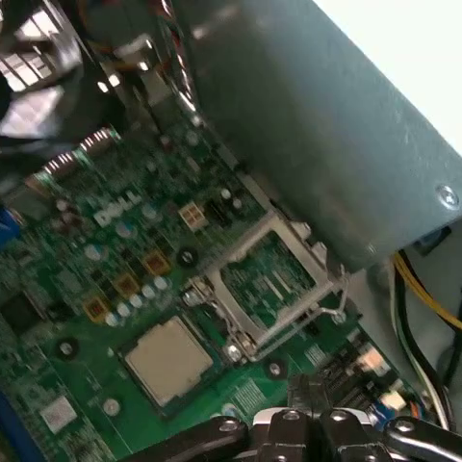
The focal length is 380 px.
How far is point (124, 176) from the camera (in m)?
0.214
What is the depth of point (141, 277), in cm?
19.9
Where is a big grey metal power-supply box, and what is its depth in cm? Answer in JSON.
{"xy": [364, 145], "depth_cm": 10.4}
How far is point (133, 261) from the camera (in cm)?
20.2
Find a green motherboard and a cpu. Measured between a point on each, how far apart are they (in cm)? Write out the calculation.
Green motherboard: pixel (85, 279), depth ~ 19.9 cm
Cpu: pixel (168, 359), depth ~ 18.7 cm
Gap across the image ~ 6.1 cm
Depth gap = 19.9 - 18.7 = 1.2 cm
Total distance = sqrt(gap across the image**2 + depth gap**2) = sqrt(6.1**2 + 1.2**2) = 6.2 cm
